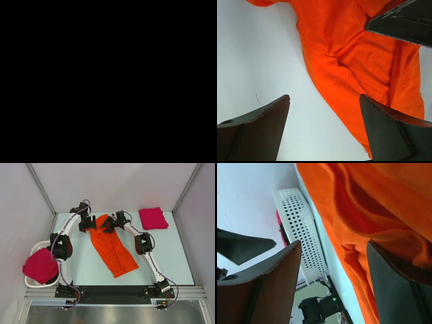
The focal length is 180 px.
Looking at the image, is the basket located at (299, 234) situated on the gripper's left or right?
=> Left
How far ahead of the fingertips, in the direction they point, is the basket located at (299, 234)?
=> 20.0 cm
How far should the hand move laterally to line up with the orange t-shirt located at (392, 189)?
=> Right by 3.5 cm
